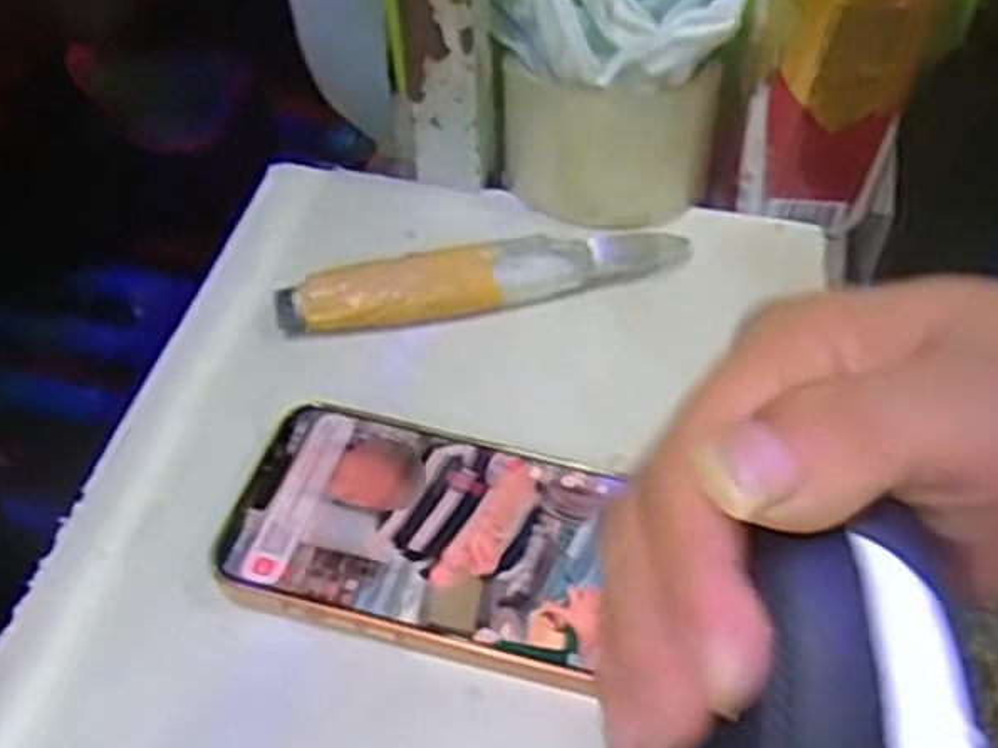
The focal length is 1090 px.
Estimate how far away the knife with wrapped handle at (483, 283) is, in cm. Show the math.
Edge pixels: (275, 314), (688, 245)
True span: about 16.9 cm
Span in the image = sqrt((688 - 275)^2 + (314 - 245)^2) = 419 px
Depth = focal length * true span / span in the image = 1090 * 16.9 / 419 = 44.0 cm
